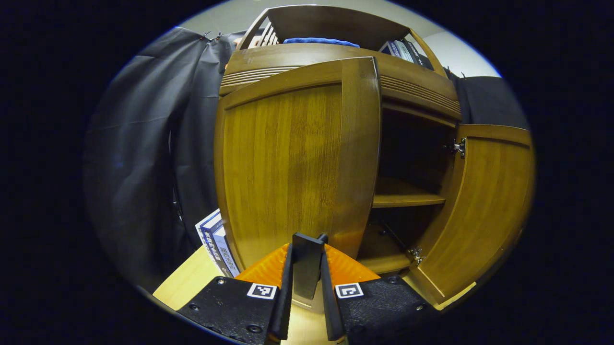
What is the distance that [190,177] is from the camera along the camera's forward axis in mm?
547

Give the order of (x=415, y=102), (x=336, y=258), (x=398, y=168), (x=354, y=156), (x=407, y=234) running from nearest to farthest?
(x=336, y=258)
(x=354, y=156)
(x=415, y=102)
(x=407, y=234)
(x=398, y=168)

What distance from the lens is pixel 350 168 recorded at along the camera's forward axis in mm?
127

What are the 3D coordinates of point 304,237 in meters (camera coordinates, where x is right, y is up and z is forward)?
(-0.002, -0.060, 0.119)

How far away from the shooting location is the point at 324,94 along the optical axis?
0.420 feet

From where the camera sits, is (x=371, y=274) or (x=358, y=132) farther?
(x=358, y=132)

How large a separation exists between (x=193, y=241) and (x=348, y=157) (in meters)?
0.863

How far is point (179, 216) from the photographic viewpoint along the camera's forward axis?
52.1cm

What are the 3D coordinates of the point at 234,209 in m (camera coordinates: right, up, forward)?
(-0.127, -0.068, 0.239)

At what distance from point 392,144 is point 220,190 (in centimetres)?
57.1

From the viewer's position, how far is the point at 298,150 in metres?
0.153

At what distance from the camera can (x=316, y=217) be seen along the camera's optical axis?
0.156 metres

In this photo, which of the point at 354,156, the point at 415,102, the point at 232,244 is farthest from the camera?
the point at 232,244

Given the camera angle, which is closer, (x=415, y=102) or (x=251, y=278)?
(x=251, y=278)

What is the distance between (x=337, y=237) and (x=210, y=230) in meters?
0.333

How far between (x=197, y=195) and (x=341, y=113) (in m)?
0.738

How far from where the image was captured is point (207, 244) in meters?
0.324

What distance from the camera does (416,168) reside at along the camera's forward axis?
0.416 meters

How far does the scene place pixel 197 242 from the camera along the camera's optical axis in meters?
0.572

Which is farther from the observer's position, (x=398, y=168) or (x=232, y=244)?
(x=398, y=168)

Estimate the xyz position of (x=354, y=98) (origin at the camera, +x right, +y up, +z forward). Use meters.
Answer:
(0.040, 0.074, 0.112)

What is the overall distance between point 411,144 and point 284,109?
1.602 feet

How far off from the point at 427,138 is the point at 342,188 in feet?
1.390
